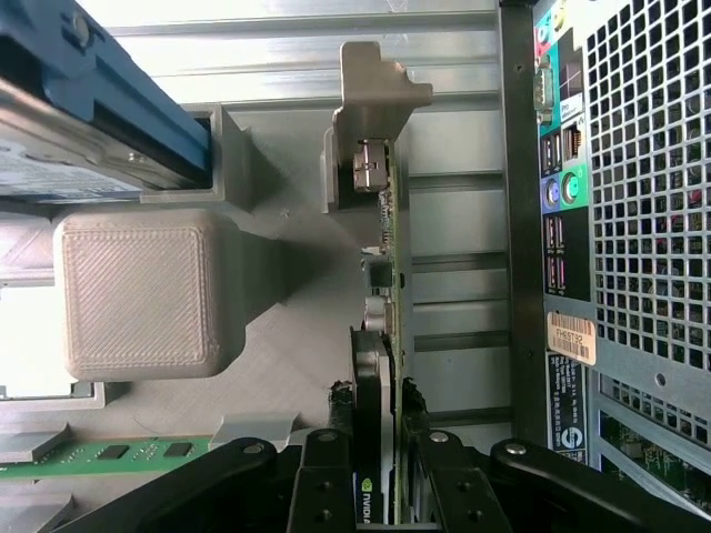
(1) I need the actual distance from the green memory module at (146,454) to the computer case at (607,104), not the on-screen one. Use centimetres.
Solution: 23.7
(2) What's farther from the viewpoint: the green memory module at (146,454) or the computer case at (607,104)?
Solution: green memory module
